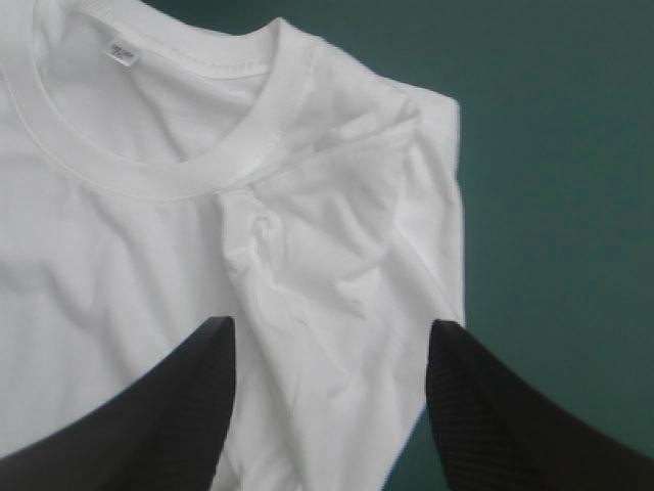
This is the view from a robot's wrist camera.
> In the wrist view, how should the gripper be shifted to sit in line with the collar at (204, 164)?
2.8 inches to the left, 0.1 inches up
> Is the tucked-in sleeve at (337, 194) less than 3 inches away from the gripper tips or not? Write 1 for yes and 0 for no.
0
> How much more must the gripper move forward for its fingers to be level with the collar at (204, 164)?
6.9 inches
